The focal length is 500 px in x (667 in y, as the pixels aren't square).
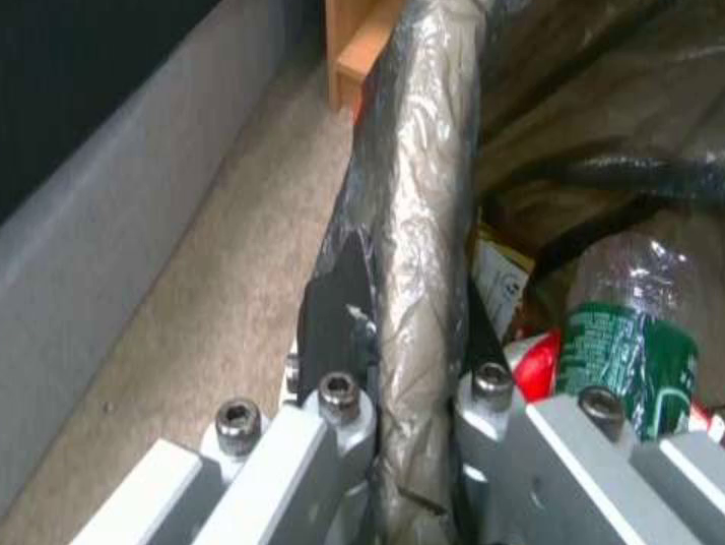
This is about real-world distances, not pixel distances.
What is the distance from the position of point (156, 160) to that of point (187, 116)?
63 millimetres

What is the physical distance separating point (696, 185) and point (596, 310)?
5.8 cm

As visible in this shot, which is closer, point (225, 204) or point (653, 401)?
point (653, 401)

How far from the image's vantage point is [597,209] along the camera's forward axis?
254mm

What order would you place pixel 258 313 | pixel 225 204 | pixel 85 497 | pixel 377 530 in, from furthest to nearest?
1. pixel 225 204
2. pixel 258 313
3. pixel 85 497
4. pixel 377 530

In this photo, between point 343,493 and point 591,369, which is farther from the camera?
point 591,369

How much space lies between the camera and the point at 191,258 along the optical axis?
61.2 cm

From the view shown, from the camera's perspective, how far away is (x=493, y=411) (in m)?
0.098

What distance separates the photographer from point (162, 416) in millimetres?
518

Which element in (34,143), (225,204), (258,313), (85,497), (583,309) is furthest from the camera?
(225,204)

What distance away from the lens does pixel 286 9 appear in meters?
0.734

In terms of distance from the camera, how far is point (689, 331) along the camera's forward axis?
0.252m

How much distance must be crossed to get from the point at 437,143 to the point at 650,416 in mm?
172

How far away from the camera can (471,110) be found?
0.373 feet

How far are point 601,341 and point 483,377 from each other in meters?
0.166

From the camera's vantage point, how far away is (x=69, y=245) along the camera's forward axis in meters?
0.421

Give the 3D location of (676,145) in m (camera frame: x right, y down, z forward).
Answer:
(0.135, -0.041, 0.225)

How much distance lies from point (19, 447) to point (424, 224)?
0.506 meters

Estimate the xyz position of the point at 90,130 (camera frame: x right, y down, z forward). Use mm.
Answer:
(-243, -95, 421)

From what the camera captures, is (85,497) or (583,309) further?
(85,497)

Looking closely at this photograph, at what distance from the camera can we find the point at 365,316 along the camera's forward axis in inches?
4.52

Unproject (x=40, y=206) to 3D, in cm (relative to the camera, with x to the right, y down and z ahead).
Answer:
(-27.0, -4.1, 39.0)

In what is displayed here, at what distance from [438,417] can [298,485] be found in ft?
0.106
